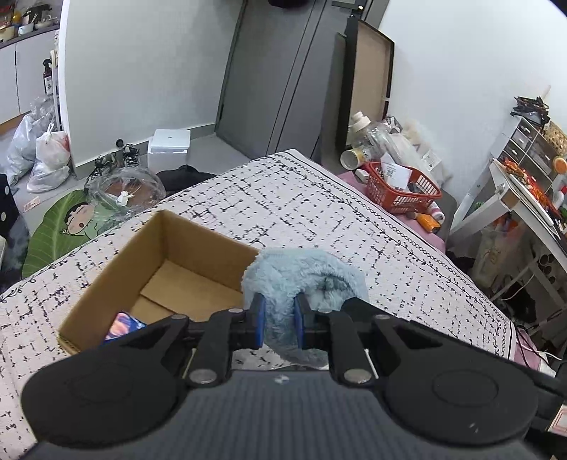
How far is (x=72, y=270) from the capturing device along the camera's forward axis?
28.5 centimetres

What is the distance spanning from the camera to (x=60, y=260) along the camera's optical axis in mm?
290

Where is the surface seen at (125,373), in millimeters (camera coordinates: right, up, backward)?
(-41, -36, -54)

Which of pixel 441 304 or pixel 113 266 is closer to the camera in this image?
pixel 113 266

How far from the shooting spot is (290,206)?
0.494 metres

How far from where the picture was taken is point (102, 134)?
0.979 m

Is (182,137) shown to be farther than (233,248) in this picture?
Yes

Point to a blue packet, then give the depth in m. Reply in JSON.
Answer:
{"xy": [122, 326], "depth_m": 0.246}

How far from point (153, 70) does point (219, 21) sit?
429 mm

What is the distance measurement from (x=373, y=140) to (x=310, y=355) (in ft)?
2.288

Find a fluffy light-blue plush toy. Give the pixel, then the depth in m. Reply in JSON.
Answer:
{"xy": [301, 276], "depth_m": 0.150}

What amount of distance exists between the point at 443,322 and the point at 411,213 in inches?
12.37

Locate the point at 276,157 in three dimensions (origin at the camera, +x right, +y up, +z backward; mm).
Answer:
(-10, 187, -608)

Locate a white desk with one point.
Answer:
[521,209]

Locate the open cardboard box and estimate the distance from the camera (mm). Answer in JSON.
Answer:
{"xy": [117, 280], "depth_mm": 245}

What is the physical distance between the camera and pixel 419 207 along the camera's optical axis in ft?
2.033

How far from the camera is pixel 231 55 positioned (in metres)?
1.217

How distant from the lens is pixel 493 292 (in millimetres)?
716

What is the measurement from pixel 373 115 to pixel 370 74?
162 millimetres

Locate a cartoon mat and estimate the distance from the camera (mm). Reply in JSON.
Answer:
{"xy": [67, 226], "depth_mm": 801}

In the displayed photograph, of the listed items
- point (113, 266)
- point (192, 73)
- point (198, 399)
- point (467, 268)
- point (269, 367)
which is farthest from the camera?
point (192, 73)

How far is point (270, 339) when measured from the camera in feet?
0.464

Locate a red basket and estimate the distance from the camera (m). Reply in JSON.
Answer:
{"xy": [398, 194], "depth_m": 0.551}
